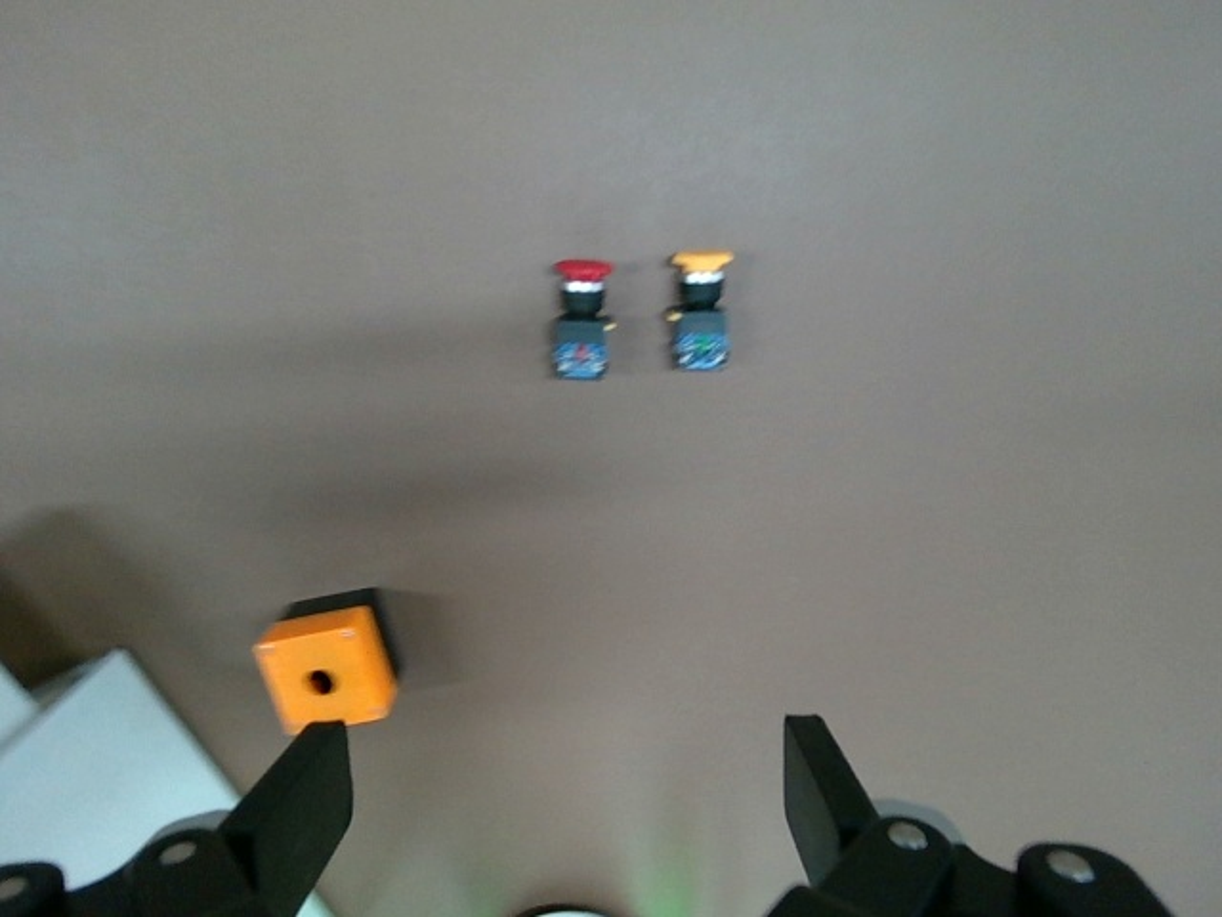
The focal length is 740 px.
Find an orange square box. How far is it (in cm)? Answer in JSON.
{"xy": [329, 671], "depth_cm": 52.3}
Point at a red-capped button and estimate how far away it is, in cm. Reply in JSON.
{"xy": [579, 321], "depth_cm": 49.0}
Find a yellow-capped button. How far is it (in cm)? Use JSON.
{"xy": [699, 310], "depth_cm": 50.0}
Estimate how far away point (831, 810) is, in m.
0.12
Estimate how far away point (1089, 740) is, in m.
0.64
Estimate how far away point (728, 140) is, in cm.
48.4
